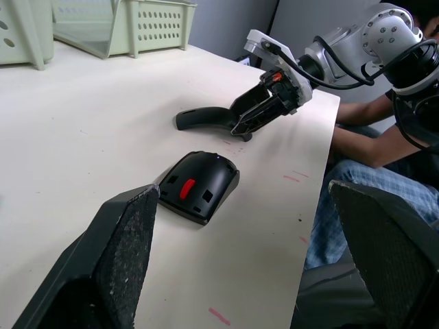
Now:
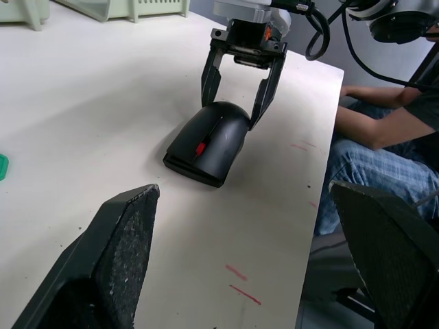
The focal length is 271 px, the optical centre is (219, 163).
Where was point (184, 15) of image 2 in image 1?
[184, 48]
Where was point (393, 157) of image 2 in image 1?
[396, 176]
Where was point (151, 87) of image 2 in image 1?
[145, 122]
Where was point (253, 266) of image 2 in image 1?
[237, 309]
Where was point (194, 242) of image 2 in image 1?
[178, 283]
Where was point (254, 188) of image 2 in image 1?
[242, 223]
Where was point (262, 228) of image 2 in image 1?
[248, 267]
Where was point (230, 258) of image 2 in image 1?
[213, 300]
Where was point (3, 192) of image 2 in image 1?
out of view
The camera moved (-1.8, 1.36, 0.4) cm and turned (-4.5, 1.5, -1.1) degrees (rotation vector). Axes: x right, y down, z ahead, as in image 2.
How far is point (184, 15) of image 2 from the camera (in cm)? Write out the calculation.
Same point in image 1: (184, 48)
Lens distortion: small
Without the rotation = (184, 48) rotated by (4.5, -1.5, 1.1) degrees = (178, 21)
Parallax in x = 178 - 184 = -6 px, too small to triangulate
Depth by eye ≈ 69.3 cm
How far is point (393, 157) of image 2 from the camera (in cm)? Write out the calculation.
Same point in image 1: (396, 176)
Lens distortion: small
Without the rotation = (396, 176) rotated by (4.5, -1.5, 1.1) degrees = (386, 158)
Parallax in x = 386 - 393 = -7 px, too small to triangulate
Depth by eye ≈ 79.2 cm
